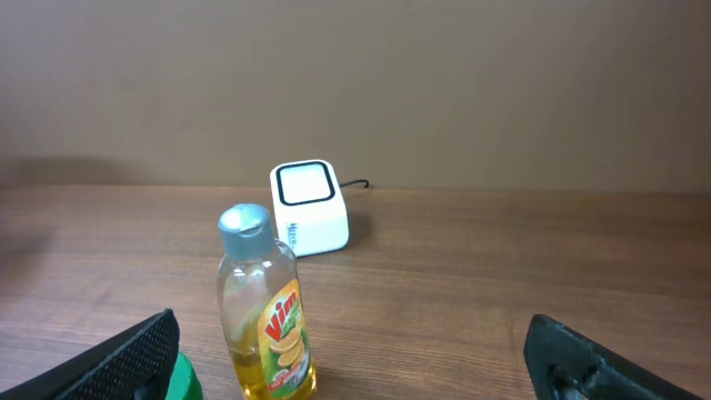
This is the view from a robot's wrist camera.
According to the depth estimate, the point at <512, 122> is 21.7 inches from the camera.
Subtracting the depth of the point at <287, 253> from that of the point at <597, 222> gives 9.5 inches.
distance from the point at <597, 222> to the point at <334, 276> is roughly 14.4 inches
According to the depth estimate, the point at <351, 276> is 16.6 inches from the camera.
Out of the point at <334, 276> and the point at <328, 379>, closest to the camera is the point at <328, 379>.
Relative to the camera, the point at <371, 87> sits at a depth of 22.4 inches.
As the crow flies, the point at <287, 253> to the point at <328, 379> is 4.9 inches.
